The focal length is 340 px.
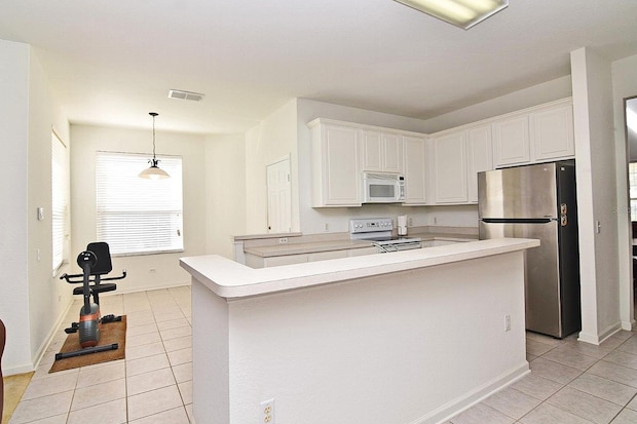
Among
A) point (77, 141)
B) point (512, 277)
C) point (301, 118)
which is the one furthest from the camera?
point (77, 141)

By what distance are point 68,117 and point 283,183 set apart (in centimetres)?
319

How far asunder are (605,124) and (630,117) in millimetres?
281

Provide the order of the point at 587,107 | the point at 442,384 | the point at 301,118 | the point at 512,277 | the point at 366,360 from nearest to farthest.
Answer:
the point at 366,360
the point at 442,384
the point at 512,277
the point at 587,107
the point at 301,118

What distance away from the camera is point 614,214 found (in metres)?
3.34

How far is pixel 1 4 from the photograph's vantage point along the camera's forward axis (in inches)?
87.5

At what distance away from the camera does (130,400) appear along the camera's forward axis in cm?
233

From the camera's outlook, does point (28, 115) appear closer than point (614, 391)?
No

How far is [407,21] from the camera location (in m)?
2.48

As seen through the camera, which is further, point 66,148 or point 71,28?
point 66,148

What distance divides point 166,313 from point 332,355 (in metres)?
3.47

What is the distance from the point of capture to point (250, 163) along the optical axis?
18.9ft

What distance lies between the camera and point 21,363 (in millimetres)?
2740

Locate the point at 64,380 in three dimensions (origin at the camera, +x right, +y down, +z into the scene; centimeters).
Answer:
(-198, 131, 263)

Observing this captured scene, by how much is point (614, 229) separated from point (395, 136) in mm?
2553

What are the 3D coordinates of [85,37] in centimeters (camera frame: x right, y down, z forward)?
(-182, -137, 263)

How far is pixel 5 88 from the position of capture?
2.72m

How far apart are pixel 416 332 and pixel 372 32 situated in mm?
2221

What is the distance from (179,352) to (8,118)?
2423 millimetres

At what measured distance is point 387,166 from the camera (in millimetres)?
4415

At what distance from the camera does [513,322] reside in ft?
7.96

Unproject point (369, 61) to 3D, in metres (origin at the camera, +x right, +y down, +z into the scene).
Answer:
(0.48, -1.42, 3.15)

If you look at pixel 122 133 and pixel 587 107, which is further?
pixel 122 133
